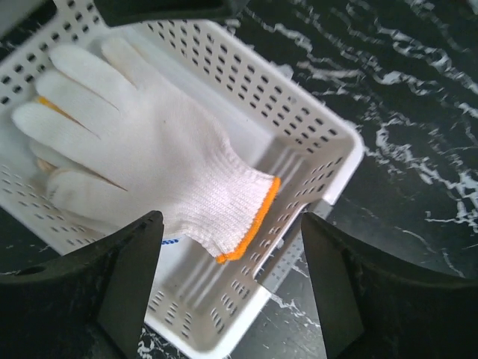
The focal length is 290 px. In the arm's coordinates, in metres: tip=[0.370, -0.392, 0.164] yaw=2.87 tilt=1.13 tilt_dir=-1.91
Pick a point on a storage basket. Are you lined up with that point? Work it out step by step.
Storage basket: at (205, 303)
Spot straight below the gripper: (216, 233)
Gap right in the picture ≈ -0.005 m
Gap up in the picture ≈ -0.061 m
Picture right, in the arm's axes = (cos(yaw), sin(yaw)) = (cos(2.87), sin(2.87)) = (-0.963, 0.268)
Picture up, in the arm's axes = (-sin(yaw), cos(yaw)) = (-0.268, -0.963)
Move = gap right × picture right + gap up × picture up = -0.005 × (-0.963, 0.268) + (-0.061) × (-0.268, -0.963) = (0.021, 0.057) m
Target = tip + move = (0.370, -0.392) + (0.021, 0.057) = (0.391, -0.335) m
Length of the move = √(0.021² + 0.057²) = 0.061 m
Lined up (within 0.02 m)? 0.061 ≥ 0.02, so no
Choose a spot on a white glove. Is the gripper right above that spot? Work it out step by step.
White glove: at (151, 149)
Spot straight below the gripper: (216, 233)
Gap right in the picture ≈ -0.057 m
Gap up in the picture ≈ 0.072 m
Picture right, in the arm's axes = (cos(yaw), sin(yaw)) = (cos(2.87), sin(2.87)) = (-0.963, 0.268)
Picture up, in the arm's axes = (-sin(yaw), cos(yaw)) = (-0.268, -0.963)
Move = gap right × picture right + gap up × picture up = -0.057 × (-0.963, 0.268) + 0.072 × (-0.268, -0.963) = (0.036, -0.085) m
Target = tip + move = (0.370, -0.392) + (0.036, -0.085) = (0.406, -0.477) m
Length of the move = √(0.036² + (-0.085)²) = 0.092 m
Lined up (within 0.02 m)? 0.092 ≥ 0.02, so no
